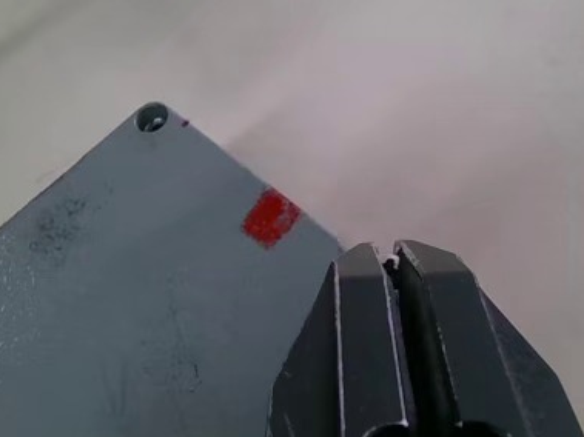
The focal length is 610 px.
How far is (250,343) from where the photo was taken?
0.111 meters

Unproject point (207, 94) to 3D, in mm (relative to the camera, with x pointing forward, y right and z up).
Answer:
(215, -29, 43)

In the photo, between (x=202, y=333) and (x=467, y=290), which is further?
(x=202, y=333)

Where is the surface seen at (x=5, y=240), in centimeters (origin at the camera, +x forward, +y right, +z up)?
(13.0, -6.0, -0.5)

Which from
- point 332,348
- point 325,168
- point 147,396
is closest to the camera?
point 332,348

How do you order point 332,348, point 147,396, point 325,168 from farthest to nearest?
point 325,168, point 147,396, point 332,348

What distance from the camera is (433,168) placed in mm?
181

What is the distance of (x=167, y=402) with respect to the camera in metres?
0.109

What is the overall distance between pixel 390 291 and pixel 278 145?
123 mm

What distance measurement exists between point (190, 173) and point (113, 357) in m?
0.042

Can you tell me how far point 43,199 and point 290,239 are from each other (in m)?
0.055

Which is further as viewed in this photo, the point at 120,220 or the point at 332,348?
the point at 120,220

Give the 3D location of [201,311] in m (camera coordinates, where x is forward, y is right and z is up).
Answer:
(0.116, -0.017, -0.018)

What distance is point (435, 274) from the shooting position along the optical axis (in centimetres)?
7.8

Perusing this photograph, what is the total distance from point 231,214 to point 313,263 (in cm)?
2.1

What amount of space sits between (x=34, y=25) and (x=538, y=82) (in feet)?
0.635

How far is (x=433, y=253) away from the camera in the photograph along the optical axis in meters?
0.095

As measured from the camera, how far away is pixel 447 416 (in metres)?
0.060

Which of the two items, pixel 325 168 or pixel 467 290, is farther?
pixel 325 168

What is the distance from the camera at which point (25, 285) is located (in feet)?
0.409

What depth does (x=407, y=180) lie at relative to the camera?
0.181 meters

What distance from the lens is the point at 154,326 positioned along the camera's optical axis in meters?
0.116

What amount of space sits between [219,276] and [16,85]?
0.159 meters
